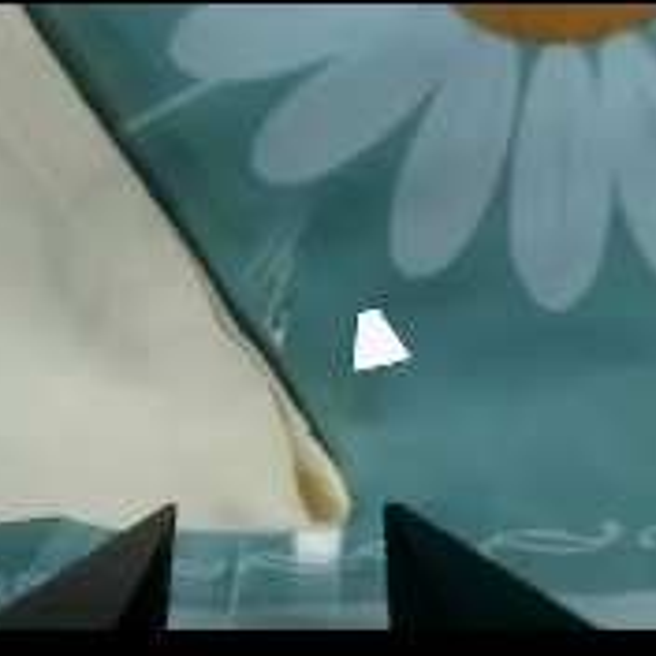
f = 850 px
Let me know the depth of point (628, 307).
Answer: 15.9 cm.
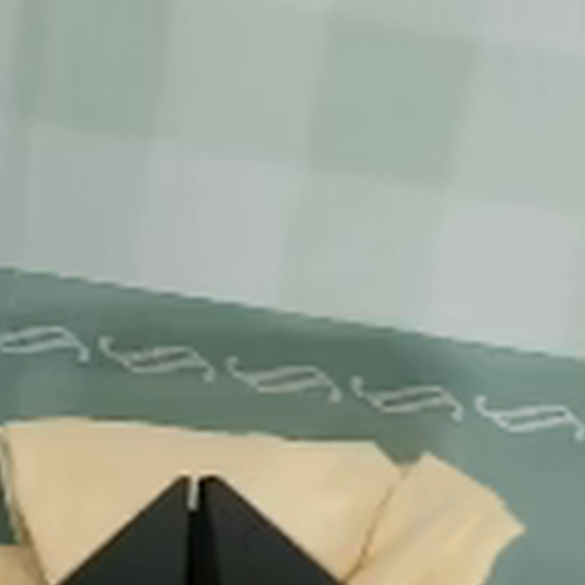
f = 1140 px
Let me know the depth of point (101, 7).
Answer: 29.8 cm.
